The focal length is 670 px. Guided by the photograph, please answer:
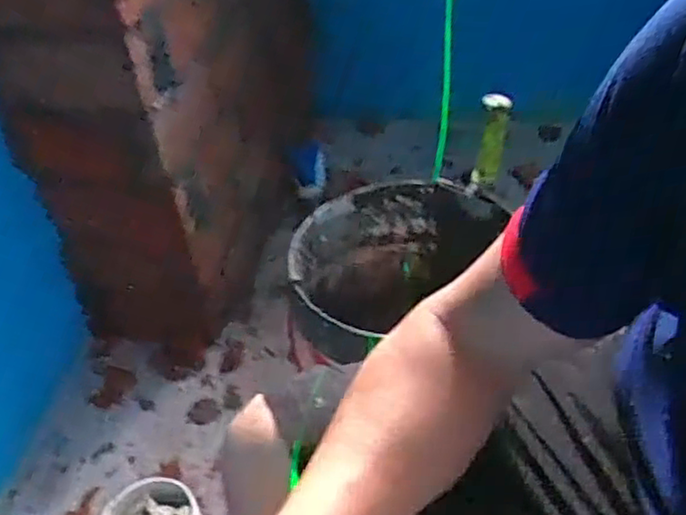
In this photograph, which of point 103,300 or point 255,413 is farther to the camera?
point 103,300

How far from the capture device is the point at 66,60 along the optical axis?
35.49 inches

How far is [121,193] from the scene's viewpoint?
1.08 metres

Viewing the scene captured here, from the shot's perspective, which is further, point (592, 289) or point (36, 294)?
point (36, 294)

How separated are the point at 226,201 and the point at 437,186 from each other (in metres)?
0.52

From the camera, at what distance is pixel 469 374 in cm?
43.3

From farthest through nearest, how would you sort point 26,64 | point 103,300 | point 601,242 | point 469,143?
point 469,143 → point 103,300 → point 26,64 → point 601,242

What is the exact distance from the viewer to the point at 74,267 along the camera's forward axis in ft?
3.69

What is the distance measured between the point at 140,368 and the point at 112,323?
9.3cm

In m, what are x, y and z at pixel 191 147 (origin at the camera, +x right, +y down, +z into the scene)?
(-0.278, -0.201, 1.232)

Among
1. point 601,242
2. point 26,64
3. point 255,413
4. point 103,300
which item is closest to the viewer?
point 601,242

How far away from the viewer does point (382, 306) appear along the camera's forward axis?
1081 mm

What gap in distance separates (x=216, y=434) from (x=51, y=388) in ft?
1.03

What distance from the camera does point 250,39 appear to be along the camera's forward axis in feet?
3.90

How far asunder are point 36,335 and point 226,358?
0.32 meters

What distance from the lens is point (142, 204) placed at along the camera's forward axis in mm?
1099

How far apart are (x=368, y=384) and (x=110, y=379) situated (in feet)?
2.91

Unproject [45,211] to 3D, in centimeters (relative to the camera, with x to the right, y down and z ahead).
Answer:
(-47.1, -7.3, 106.2)

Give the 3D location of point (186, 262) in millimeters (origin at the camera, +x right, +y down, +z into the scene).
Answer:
(-275, 9, 1181)

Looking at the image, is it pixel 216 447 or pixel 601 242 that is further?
pixel 216 447

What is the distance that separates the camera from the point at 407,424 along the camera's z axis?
0.41 m

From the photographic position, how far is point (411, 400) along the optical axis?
0.41 m

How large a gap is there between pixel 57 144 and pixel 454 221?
0.61m
